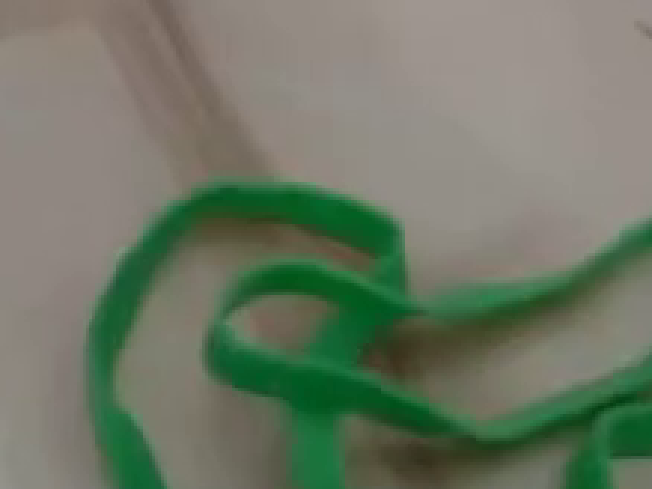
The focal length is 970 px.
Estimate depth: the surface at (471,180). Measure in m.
0.148
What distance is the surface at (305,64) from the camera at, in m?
0.161
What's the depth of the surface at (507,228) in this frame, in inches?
5.6
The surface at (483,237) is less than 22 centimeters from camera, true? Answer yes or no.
yes
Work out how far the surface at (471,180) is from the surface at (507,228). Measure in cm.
1.0
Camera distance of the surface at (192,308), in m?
0.128
